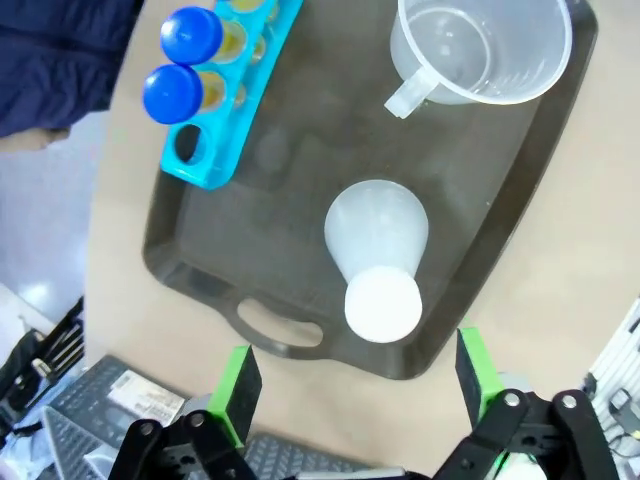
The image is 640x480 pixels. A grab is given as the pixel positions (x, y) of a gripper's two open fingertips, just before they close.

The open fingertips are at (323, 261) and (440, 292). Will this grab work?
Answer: Yes

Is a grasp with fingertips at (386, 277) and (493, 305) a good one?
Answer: No

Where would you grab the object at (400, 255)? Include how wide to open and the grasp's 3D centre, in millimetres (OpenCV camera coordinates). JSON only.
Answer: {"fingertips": [[325, 277], [430, 259]], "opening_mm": 58, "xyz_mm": [30, 13, 195]}

